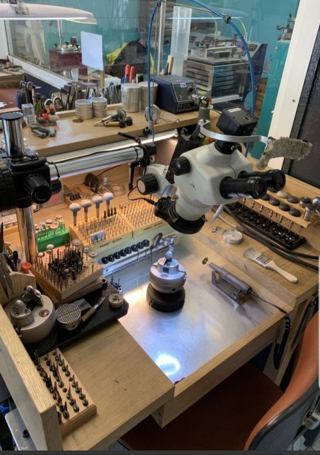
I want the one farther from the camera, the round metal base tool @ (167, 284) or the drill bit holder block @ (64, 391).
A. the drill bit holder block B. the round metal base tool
B. the round metal base tool
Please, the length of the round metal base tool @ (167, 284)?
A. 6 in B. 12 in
A. 6 in
